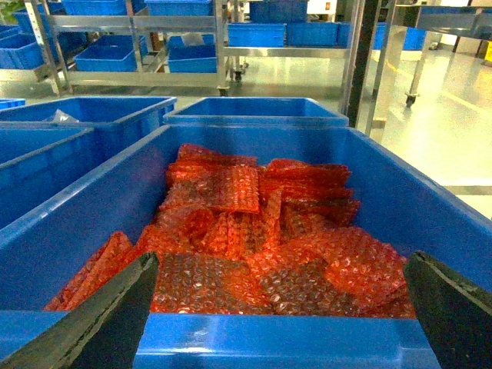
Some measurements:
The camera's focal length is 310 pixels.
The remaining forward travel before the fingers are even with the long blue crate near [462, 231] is 4.5 inches.
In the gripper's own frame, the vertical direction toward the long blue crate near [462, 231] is down.
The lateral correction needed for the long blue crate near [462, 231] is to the right.
